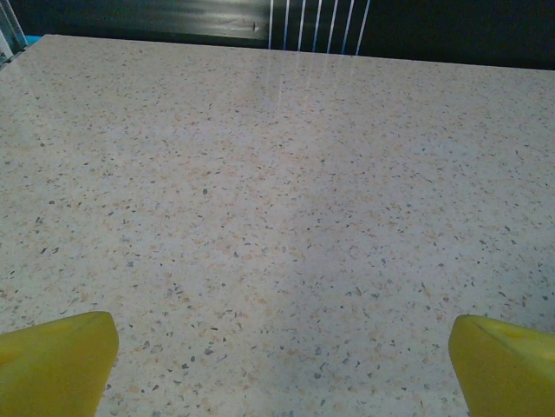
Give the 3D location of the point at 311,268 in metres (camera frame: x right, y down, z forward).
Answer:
(0.020, 0.035, 0.201)

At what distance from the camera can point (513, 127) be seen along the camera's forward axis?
1.063 ft

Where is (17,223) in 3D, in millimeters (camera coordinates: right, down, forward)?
(-162, 10, 208)

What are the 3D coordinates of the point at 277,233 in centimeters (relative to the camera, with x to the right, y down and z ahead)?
(0.0, 1.6, 21.6)

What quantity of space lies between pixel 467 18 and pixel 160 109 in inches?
14.56

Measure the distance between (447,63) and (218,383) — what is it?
438 millimetres

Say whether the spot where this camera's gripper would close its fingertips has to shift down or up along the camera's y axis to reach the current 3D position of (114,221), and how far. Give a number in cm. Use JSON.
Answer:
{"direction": "up", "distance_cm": 2.6}

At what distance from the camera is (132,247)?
202 millimetres

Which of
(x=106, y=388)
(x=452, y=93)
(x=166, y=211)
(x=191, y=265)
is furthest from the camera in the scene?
(x=452, y=93)

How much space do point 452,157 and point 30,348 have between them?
0.301 metres

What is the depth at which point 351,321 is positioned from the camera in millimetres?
179

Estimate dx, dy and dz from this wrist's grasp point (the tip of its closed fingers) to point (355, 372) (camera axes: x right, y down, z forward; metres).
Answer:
(0.036, 0.045, 0.069)

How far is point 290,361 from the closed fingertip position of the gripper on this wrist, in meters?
0.081

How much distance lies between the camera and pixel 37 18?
398mm

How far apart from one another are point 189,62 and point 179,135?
0.135 m

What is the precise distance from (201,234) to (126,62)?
0.847ft

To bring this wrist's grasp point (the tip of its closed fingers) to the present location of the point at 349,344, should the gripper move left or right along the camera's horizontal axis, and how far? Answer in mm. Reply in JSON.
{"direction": "right", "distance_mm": 35}

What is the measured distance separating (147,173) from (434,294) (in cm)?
20.7

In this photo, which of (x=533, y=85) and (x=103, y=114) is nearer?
(x=103, y=114)

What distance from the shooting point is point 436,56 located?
0.429 meters

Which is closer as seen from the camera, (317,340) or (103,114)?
(317,340)

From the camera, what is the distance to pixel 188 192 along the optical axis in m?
0.236

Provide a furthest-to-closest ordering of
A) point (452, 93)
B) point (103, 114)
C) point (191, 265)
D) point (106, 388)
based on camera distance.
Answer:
point (452, 93), point (103, 114), point (191, 265), point (106, 388)

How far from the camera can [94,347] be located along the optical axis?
84 mm

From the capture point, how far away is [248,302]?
183mm

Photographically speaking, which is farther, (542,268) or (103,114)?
(103,114)

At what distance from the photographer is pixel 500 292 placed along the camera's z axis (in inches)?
7.77
